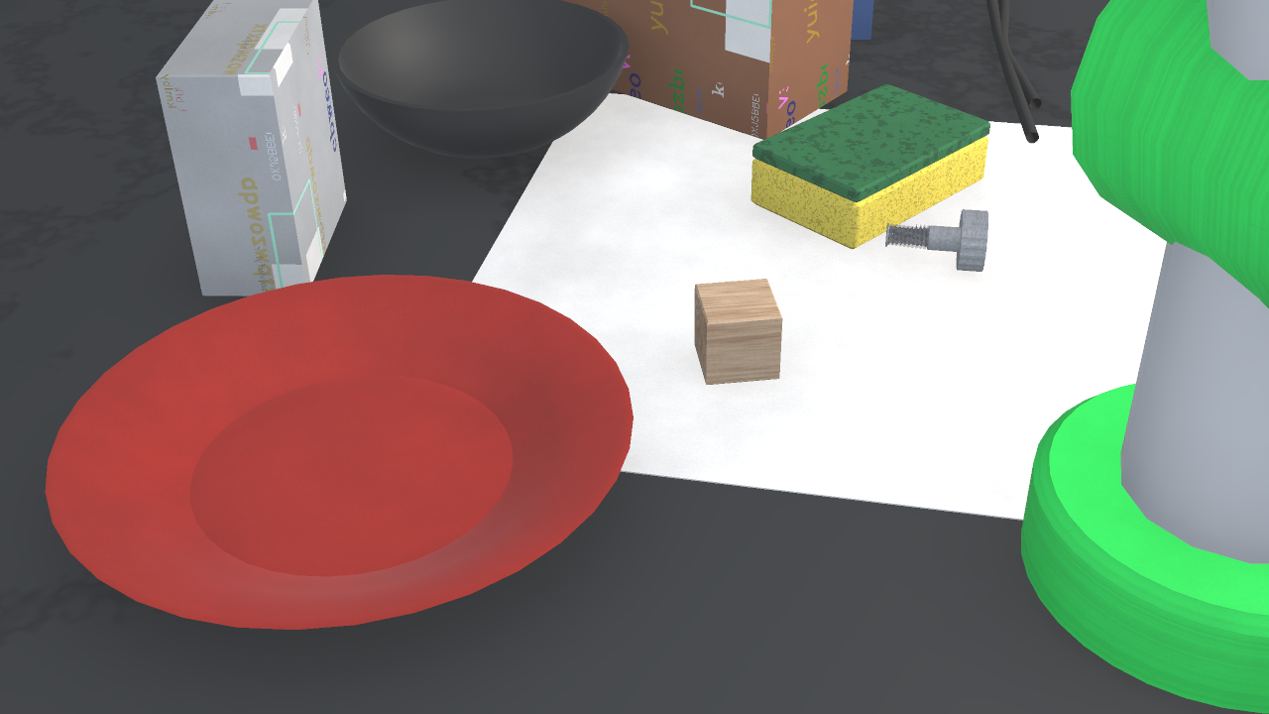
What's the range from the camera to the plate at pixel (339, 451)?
approximately 48.5 cm
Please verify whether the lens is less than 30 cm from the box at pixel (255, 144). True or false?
false
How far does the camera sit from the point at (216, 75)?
approximately 52.3 cm
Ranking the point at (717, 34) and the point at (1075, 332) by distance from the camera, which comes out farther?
the point at (717, 34)
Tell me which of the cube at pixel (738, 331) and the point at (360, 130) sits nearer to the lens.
the cube at pixel (738, 331)
